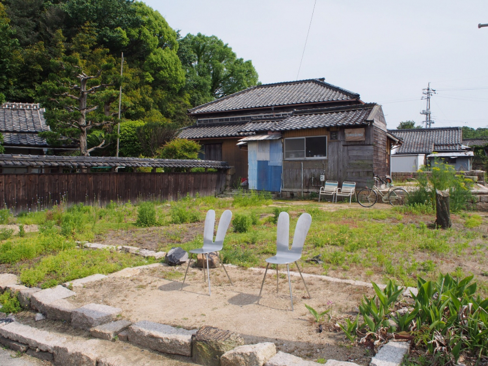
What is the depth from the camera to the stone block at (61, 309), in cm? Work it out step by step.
Edge pixels: (43, 305), (76, 308)
True span parallel to the image plane ≈ 37.9 cm
Span in the image = √((76 - 43)² + (308 - 305)²) = 33 px
Focal length ≈ 350 px
Distance = focal length × true span / span in the image = 350 × 37.9 / 33 = 402.0 cm
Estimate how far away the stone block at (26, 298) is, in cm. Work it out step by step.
Edge pixels: (19, 290), (40, 290)
True span parallel to the image plane ≈ 26.4 cm
Span in the image = 40 - 19 = 21 px
Distance = focal length × true span / span in the image = 350 × 26.4 / 21 = 440.0 cm
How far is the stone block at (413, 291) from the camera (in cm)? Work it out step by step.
Edge pixels: (403, 292), (418, 292)
True span parallel to the image plane ≈ 16.7 cm
Span in the image = 418 - 403 = 15 px
Distance = focal length × true span / span in the image = 350 × 16.7 / 15 = 389.7 cm
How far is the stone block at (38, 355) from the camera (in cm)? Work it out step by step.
Edge pixels: (26, 351), (53, 358)
True span parallel to the image plane ≈ 29.0 cm
Span in the image = √((53 - 26)² + (358 - 351)²) = 28 px
Distance = focal length × true span / span in the image = 350 × 29.0 / 28 = 362.5 cm
